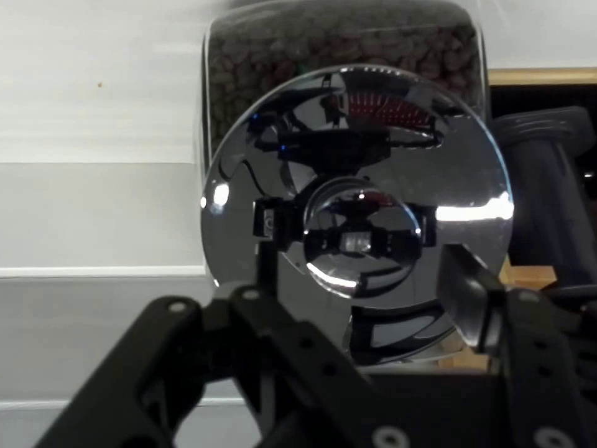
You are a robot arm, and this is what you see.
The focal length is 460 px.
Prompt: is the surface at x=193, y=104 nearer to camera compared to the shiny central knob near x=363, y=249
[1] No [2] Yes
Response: [1]

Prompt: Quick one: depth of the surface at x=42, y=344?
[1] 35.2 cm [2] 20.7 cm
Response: [1]

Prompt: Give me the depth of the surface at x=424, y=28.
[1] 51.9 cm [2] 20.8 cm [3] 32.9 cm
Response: [2]

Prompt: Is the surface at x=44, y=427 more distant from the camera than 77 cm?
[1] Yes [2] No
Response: [2]

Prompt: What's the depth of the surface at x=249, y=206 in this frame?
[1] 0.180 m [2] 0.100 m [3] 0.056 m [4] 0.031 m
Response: [1]

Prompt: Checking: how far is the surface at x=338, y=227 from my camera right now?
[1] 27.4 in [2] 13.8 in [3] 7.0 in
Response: [3]

